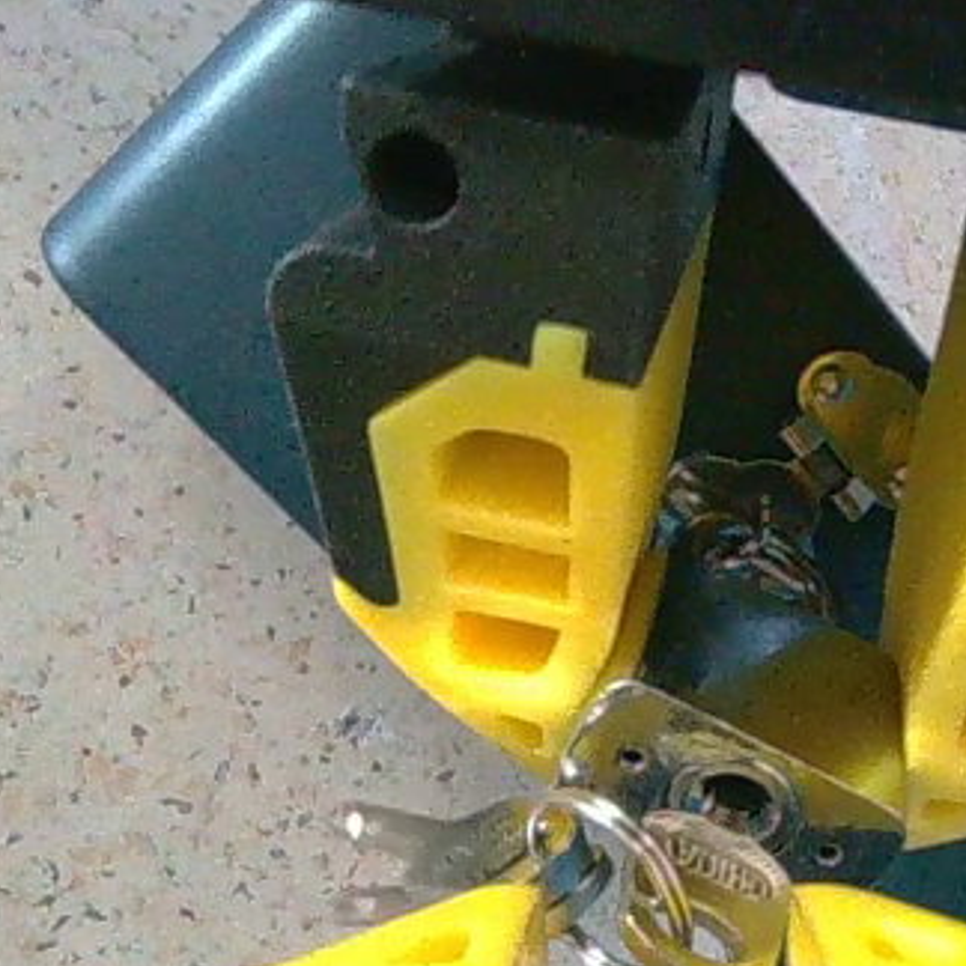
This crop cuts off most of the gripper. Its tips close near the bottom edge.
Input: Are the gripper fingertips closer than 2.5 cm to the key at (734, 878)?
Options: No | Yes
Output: Yes
